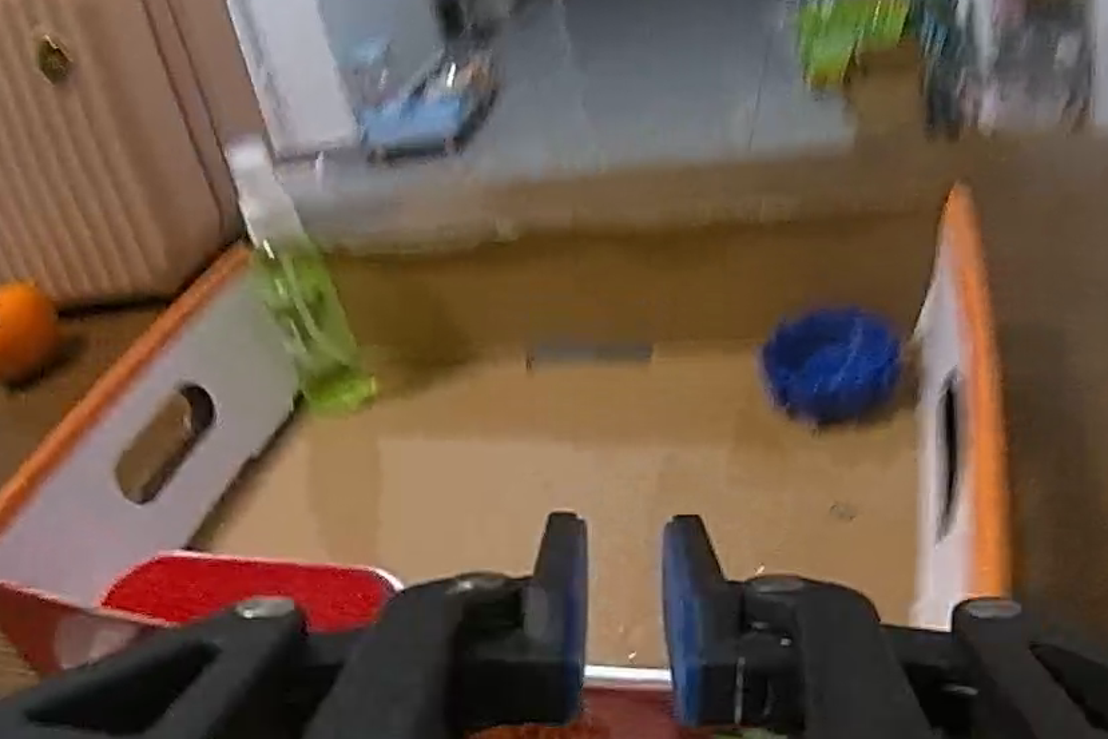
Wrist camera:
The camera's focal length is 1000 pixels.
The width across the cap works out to 53 mm.
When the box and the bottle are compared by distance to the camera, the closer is the box.
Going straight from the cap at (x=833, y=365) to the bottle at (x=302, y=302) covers 221 mm.
